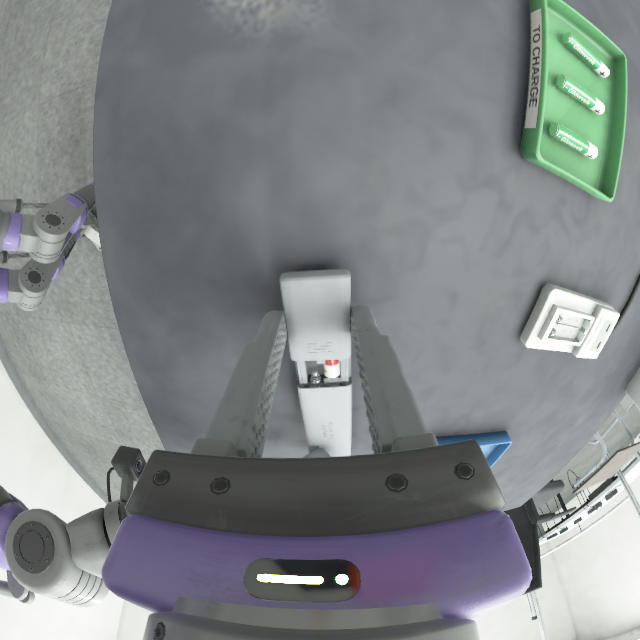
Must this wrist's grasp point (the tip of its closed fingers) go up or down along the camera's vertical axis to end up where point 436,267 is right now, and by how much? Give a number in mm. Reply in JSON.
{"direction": "up", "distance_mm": 34}

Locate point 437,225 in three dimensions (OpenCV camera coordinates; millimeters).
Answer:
(69, -56, 156)

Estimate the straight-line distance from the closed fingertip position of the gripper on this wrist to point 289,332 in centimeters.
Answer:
1.8

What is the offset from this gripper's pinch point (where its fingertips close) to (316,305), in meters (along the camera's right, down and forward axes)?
(-0.001, -0.009, -0.010)

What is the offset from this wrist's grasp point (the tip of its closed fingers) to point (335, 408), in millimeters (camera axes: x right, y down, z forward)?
(12, 64, 38)

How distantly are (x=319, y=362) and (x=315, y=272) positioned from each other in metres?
0.058

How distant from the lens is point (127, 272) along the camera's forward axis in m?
0.167

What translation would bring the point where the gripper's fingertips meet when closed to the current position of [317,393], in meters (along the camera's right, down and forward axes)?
(-0.001, 0.050, 0.030)

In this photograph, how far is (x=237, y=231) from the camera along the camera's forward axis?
157 mm

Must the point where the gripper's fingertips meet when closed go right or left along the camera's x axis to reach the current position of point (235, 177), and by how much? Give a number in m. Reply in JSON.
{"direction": "left", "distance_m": 0.045}

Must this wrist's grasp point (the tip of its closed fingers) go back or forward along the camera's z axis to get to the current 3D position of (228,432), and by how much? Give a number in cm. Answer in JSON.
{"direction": "back", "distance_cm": 8.8}

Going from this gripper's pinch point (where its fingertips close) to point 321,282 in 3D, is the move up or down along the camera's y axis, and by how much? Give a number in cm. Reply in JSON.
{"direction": "up", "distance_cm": 2.0}

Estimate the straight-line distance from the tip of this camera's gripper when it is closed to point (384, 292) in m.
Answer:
0.046

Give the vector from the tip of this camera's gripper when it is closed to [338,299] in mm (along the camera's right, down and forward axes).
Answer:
(11, -12, -12)

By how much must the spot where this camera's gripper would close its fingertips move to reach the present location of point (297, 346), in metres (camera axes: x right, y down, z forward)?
(-0.012, 0.015, 0.004)

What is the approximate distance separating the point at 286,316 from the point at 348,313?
0.035m

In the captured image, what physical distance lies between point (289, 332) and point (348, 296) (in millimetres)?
40

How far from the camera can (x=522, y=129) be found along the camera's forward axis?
0.392 feet

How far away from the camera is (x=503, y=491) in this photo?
1.219ft

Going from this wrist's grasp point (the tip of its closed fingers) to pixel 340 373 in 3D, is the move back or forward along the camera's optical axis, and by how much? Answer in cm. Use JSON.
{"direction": "forward", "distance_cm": 3.0}
